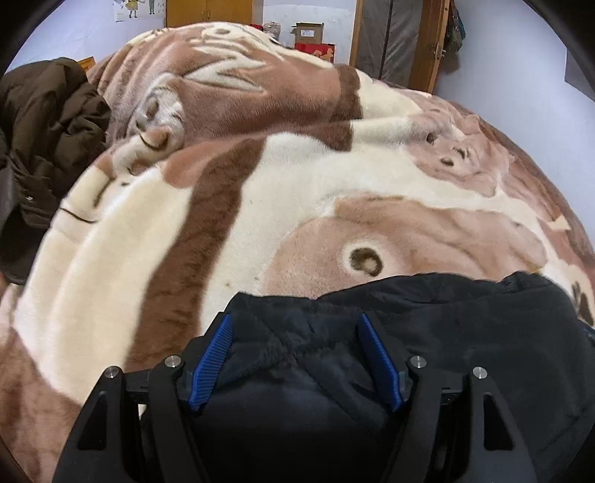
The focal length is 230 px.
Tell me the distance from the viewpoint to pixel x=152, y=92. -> ~24.2 centimetres
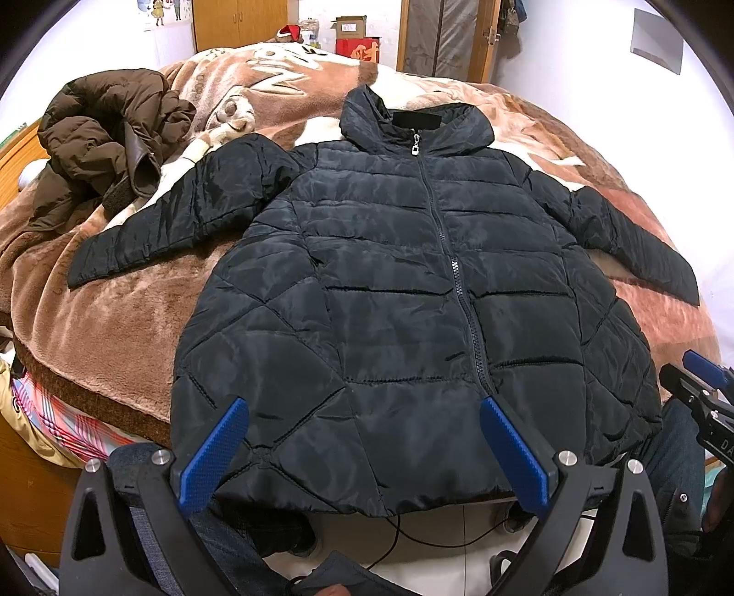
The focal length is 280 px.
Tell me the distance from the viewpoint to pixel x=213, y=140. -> ~48.4 centimetres
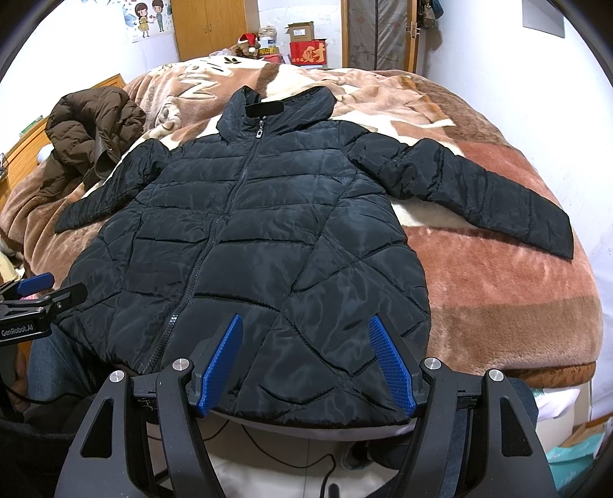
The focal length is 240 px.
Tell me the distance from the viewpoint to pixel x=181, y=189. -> ~36.8 centimetres
